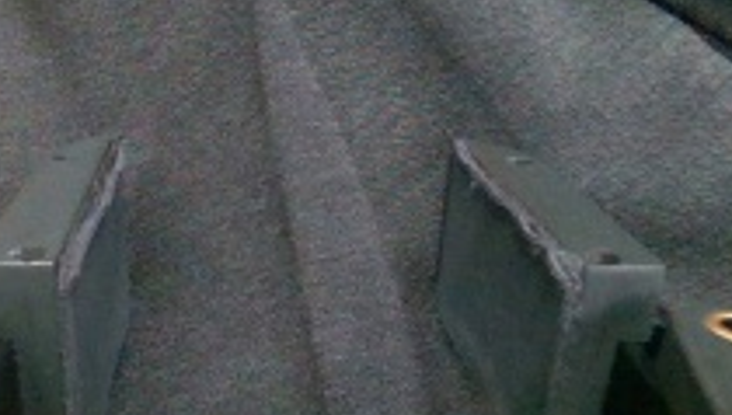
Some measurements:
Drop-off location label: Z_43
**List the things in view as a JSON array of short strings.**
["left gripper jaw", "right gripper jaw", "grey fabric", "round copper-coloured ring"]

**does point (207,353) sit closer to the lens than the cloth at (545,5) does**
yes

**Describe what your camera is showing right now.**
Two dark grey gripper jaws with rough-edged pads are open in front of a creased grey fabric surface, with part of a copper-coloured ring at the right edge.

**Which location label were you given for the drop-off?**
Z_43

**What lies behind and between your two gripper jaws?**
Grey, creased fabric

